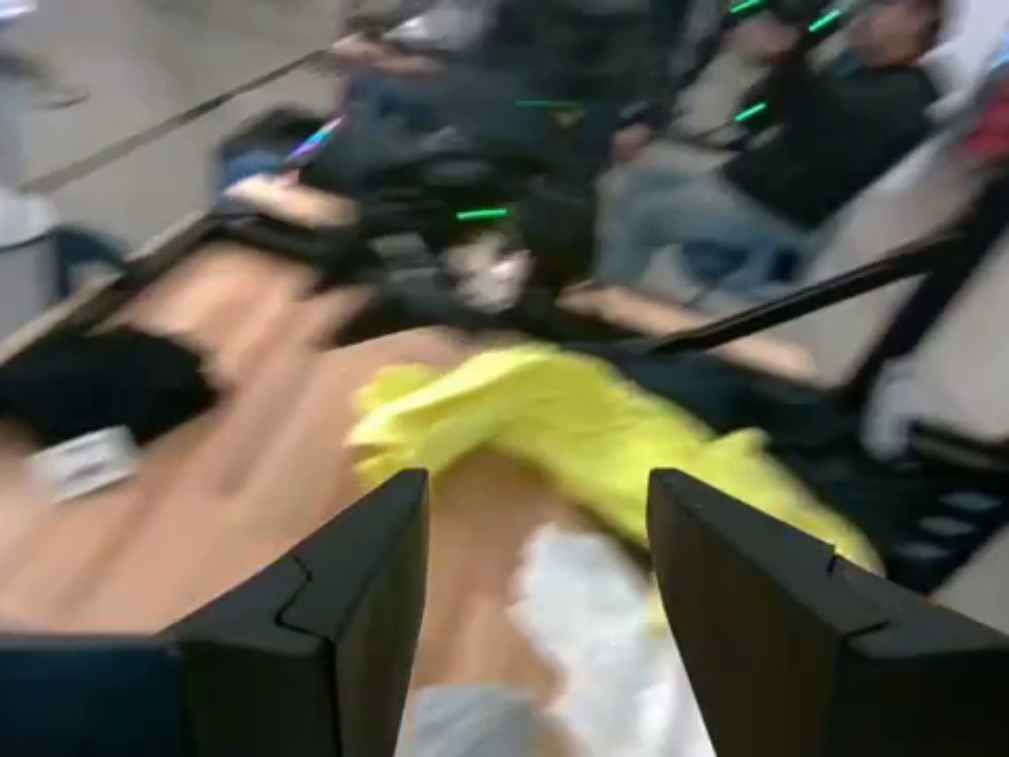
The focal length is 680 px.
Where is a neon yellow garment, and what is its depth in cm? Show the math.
Location: (539, 402)
Opposite edges: (608, 523), (638, 387)
Size in pixels = √((638 − 608)² + (523 − 387)²) = 139 px
Real size ≈ 11.9 cm
Depth = focal length × real size ÷ size in pixels = 680 × 11.9 ÷ 139 = 58.2 cm
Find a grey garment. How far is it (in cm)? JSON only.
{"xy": [474, 722], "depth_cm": 40.7}
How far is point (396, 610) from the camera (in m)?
0.08
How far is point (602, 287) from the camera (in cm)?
88.3
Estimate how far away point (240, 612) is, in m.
0.06
